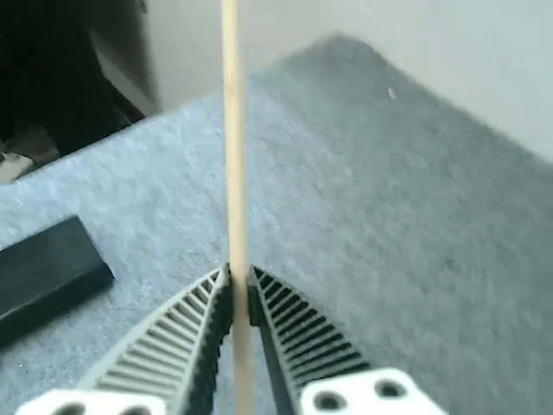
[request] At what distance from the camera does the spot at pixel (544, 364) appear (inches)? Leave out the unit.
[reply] 12.6
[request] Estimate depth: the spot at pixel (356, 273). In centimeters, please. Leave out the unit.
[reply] 34.8
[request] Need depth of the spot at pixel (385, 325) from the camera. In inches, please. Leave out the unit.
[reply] 12.7
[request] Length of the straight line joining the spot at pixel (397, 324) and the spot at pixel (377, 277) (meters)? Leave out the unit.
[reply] 0.043
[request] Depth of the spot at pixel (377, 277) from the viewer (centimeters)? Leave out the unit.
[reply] 34.6
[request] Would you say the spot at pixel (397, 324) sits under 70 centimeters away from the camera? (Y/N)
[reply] Y
